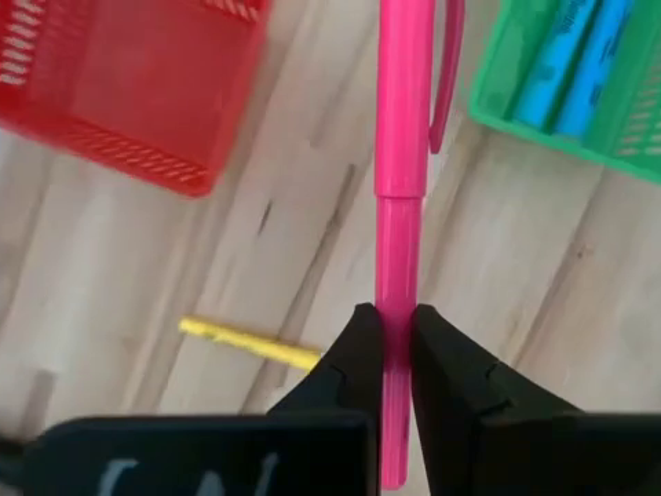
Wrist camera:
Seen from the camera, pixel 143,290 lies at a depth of 29 cm.
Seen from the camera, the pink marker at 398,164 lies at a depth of 9 cm.
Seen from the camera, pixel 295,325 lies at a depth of 29 cm.
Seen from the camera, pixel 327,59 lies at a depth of 27 cm.
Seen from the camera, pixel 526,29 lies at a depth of 26 cm.
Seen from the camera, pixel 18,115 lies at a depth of 25 cm.
